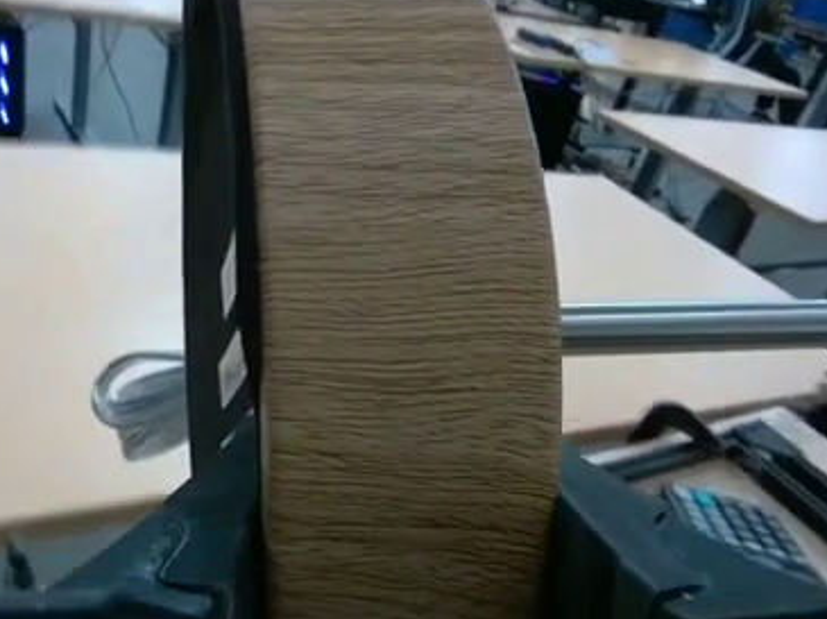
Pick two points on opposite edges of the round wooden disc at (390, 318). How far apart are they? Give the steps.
True span ≈ 3.4 cm
Endpoints: (261, 330), (557, 304)
Apparent span = √((557 - 261)² + (330 - 304)²) = 297 px
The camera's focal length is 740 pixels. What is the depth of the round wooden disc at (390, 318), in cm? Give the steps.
Distance from the camera = focal length × true span / apparent span = 740 × 3.4 / 297 = 8.5 cm
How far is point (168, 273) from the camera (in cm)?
92.6
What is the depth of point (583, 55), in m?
3.122
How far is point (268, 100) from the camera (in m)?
0.085
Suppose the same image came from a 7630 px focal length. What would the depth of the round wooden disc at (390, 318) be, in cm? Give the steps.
Distance from the camera = focal length × true span / apparent span = 7630 × 3.4 / 297 = 87.3 cm
